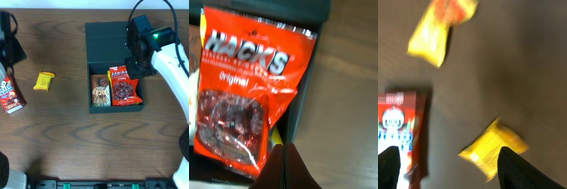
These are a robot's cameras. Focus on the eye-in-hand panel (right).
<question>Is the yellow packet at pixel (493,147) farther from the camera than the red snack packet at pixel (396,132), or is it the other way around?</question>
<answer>yellow packet</answer>
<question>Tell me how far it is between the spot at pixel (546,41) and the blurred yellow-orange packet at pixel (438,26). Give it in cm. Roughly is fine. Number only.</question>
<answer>19</answer>
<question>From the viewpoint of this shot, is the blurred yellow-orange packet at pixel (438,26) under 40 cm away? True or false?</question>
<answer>true</answer>
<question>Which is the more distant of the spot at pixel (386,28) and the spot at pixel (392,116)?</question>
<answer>spot at pixel (386,28)</answer>
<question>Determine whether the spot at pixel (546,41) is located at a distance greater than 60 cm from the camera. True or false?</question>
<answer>false</answer>
